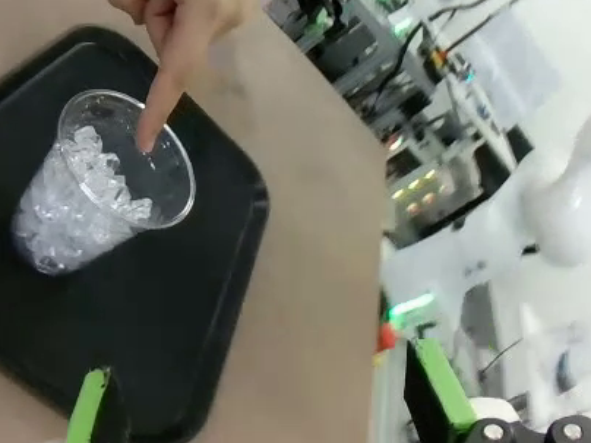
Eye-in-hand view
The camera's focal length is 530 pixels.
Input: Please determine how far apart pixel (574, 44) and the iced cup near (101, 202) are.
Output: About 423.5 cm.
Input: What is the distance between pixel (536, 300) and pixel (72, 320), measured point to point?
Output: About 303.4 cm.
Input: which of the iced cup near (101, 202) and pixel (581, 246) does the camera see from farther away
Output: Pixel (581, 246).
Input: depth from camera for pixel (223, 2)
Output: About 26.8 cm.
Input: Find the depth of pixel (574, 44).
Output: About 356.3 cm.
